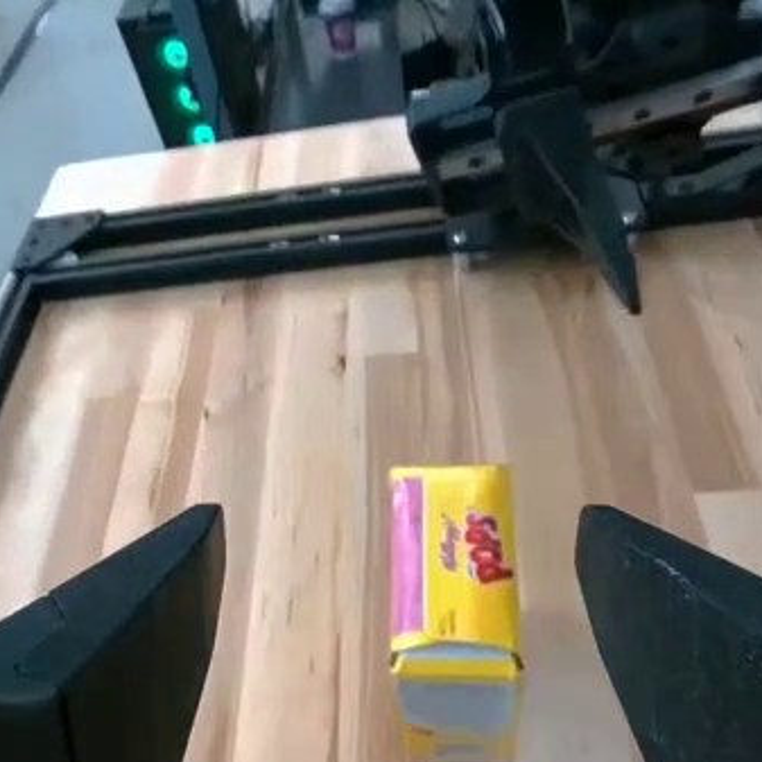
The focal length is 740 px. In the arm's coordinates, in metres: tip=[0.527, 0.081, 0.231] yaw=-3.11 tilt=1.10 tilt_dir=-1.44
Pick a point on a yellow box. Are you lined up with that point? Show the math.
Yellow box: at (453, 518)
Going straight down, the gripper lands: below the image
Error right in the image ≈ 0.003 m
Error up in the image ≈ 0.073 m
Image right, in the arm's axes = (cos(yaw), sin(yaw)) = (cos(-3.11), sin(-3.11)) = (-1.000, -0.032)
Image up, in the arm's axes = (-sin(yaw), cos(yaw)) = (0.032, -1.000)
Move = error right × image right + error up × image up = 0.003 × (-1.000, -0.032) + 0.073 × (0.032, -1.000) = (-0.001, -0.073) m
Goal = tip + move = (0.527, 0.081) + (-0.001, -0.073) = (0.526, 0.008) m
Length of the move = √((-0.001)² + (-0.073)²) = 0.073 m
Lined up (within 0.02 m)? 0.073 ≥ 0.02, so no
